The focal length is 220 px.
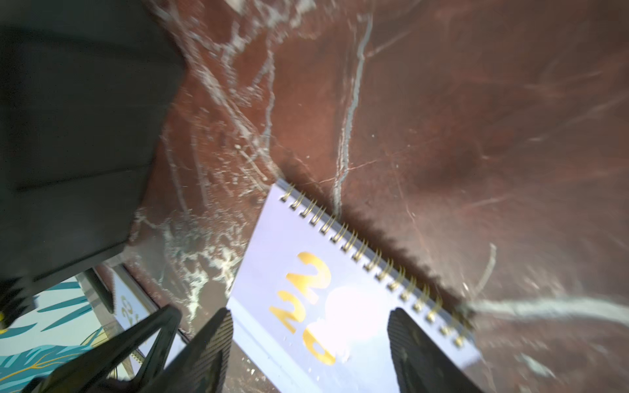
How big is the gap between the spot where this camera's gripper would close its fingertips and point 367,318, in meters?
0.073

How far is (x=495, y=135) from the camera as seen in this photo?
101 millimetres

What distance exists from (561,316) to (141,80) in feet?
0.939

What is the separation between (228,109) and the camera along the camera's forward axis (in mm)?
173

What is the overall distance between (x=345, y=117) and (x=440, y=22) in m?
0.058

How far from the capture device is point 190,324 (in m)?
0.321

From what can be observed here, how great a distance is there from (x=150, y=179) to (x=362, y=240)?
0.833ft

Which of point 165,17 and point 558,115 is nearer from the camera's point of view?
point 558,115

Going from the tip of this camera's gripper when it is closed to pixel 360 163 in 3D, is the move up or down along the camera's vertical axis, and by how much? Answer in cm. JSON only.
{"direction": "up", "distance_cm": 6.8}

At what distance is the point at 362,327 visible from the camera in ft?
0.507

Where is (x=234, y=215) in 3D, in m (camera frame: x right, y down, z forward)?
(-0.070, 0.020, 0.206)

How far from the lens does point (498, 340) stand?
126 millimetres

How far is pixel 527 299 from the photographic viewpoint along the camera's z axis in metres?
0.113

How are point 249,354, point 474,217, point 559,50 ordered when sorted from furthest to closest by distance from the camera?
point 249,354 → point 474,217 → point 559,50

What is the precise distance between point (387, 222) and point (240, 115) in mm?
129

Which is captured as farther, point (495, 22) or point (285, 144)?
point (285, 144)

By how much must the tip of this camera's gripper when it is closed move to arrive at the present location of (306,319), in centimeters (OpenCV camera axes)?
(-0.3, 4.5, 8.5)

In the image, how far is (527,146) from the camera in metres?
0.097

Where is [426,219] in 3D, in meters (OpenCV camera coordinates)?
(0.067, 0.014, 0.126)

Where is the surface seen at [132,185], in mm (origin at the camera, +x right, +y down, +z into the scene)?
(-198, -8, 246)

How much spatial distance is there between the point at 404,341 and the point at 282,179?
119 mm

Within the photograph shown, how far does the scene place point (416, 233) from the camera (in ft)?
0.430

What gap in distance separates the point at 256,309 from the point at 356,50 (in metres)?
0.209

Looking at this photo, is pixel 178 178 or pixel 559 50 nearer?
pixel 559 50

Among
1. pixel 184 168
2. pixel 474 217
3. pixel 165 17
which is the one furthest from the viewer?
pixel 184 168

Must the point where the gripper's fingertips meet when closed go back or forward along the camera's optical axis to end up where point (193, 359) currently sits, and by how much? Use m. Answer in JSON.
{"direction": "back", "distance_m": 0.028}

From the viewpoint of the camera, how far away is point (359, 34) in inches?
4.57
